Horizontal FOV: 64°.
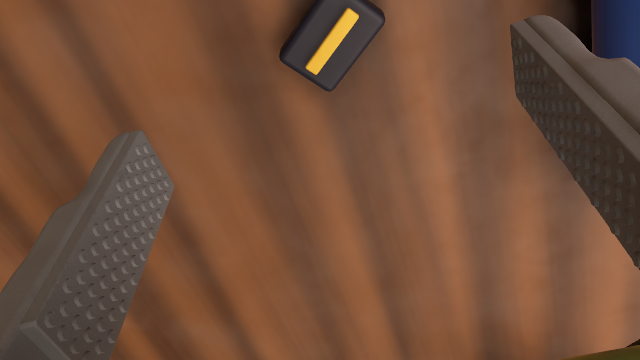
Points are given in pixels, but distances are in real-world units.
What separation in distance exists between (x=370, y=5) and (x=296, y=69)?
0.129 feet

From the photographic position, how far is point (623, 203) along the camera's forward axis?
0.088m

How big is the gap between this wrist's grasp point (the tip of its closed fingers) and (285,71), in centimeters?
8.8

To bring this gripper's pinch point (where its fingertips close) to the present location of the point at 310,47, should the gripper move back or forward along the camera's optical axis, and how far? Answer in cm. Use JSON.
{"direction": "forward", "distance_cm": 6.2}

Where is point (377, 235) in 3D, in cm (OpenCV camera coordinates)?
(3.2, 3.1, 28.0)

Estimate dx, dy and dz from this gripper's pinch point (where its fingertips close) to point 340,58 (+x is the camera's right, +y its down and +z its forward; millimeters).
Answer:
(7, -31, 65)

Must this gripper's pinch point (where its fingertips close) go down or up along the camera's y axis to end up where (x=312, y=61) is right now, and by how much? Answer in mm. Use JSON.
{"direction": "up", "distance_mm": 29}

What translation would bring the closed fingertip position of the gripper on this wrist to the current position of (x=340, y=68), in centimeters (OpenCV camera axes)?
(0.7, -2.8, 6.8)

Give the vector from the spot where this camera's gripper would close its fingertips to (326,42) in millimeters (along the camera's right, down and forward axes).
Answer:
(1, -36, 59)

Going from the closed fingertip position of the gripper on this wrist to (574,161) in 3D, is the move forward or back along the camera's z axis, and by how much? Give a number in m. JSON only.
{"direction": "back", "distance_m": 0.040}

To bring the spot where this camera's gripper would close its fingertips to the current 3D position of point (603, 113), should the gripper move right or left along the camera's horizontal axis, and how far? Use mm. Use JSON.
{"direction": "right", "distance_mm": 49}

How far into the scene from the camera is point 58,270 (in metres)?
0.102

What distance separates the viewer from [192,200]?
0.874 ft

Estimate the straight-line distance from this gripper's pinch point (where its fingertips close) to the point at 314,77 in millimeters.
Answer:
74

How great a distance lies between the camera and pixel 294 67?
0.697 ft

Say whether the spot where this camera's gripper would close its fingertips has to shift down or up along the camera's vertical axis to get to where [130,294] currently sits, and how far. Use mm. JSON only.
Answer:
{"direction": "down", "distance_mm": 47}

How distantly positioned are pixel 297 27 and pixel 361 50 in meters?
0.028

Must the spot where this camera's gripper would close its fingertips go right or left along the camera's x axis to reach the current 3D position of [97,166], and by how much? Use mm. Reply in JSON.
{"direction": "left", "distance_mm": 61}

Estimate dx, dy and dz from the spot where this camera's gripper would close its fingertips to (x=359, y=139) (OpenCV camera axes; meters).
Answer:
(0.018, 0.000, 0.101)

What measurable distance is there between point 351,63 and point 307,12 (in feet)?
0.090
